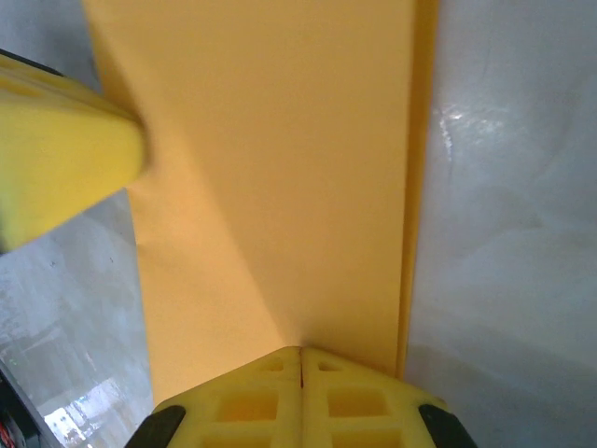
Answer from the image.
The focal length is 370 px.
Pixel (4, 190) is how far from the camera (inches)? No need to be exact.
Roughly 3in from the viewpoint.
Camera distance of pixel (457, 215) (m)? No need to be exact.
Close to 0.06m.
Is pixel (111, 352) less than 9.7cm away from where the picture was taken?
nope
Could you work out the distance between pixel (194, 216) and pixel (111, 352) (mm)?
approx 110mm
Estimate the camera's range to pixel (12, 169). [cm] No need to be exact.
8cm or so.
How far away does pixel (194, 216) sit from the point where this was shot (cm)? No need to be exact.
That's 10cm.
